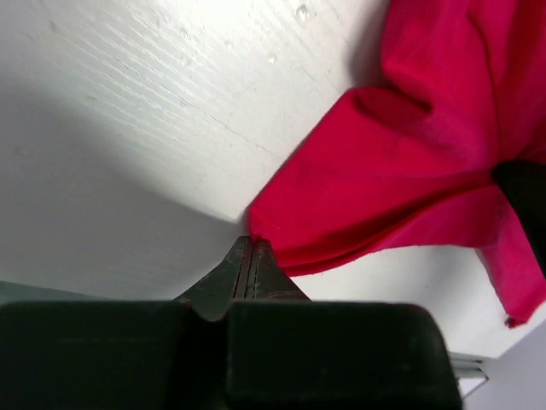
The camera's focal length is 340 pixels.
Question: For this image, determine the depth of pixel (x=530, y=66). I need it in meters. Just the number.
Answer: 0.143

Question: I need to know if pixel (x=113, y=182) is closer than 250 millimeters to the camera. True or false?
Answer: true

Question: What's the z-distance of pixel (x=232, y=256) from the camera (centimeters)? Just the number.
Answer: 11.7

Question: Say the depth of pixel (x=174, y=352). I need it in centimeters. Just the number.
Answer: 4.1

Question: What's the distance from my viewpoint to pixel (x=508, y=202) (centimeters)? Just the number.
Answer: 19.0

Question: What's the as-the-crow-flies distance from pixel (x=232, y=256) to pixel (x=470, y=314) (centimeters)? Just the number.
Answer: 37.8

